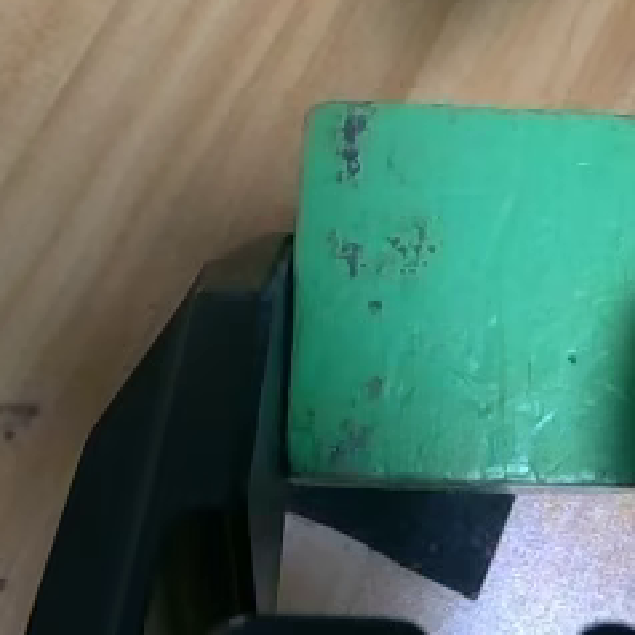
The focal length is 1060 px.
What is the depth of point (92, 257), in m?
0.19
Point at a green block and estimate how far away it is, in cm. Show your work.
Location: (481, 249)
Endpoints: (481, 110), (481, 484)
Span in the image = 484 - 110 = 374 px
Real span ≈ 4.0 cm
Depth = focal length * real span / span in the image = 1060 * 4.0 / 374 = 11.3 cm
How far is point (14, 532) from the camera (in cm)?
17.2
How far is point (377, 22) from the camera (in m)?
0.21
